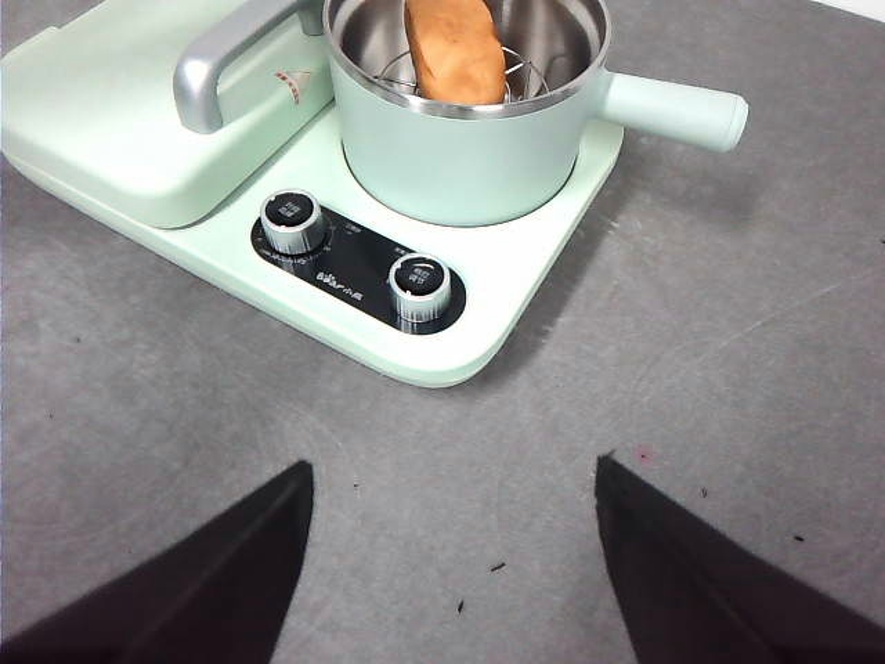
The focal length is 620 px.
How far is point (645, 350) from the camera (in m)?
0.396
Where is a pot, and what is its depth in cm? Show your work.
Position in the image: (450, 165)
Edges: (339, 113), (747, 113)
Size in the image = 747 - 339 = 408 px
Real size ~ 22.4 cm
Depth = focal length * real size / size in the image = 620 * 22.4 / 408 = 34.0 cm
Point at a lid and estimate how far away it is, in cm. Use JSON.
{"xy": [90, 114], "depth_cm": 36.1}
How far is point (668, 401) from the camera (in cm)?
37.9
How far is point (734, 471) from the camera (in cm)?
35.7
